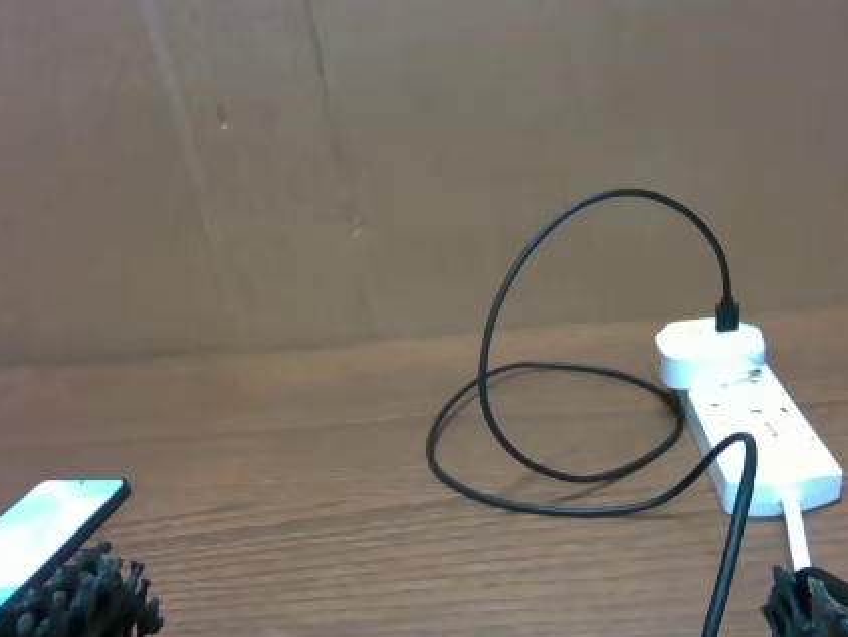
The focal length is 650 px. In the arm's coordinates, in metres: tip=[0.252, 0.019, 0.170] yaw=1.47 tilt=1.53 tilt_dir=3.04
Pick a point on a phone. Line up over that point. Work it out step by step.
Phone: pixel (43, 529)
Where the gripper would land: below the picture
Gap right in the picture ≈ -0.304 m
Gap up in the picture ≈ 0.258 m
Picture right, in the arm's axes = (cos(yaw), sin(yaw)) = (cos(1.47), sin(1.47)) = (0.101, 0.995)
Picture up, in the arm's axes = (-sin(yaw), cos(yaw)) = (-0.995, 0.101)
Move = gap right × picture right + gap up × picture up = -0.304 × (0.101, 0.995) + 0.258 × (-0.995, 0.101) = (-0.287, -0.276) m
New position = tip + move = (0.252, 0.019) + (-0.287, -0.276) = (-0.035, -0.257) m
Length of the move = √((-0.287)² + (-0.276)²) = 0.398 m
Already lined up (within 0.02 m)? 0.398 ≥ 0.02, so no
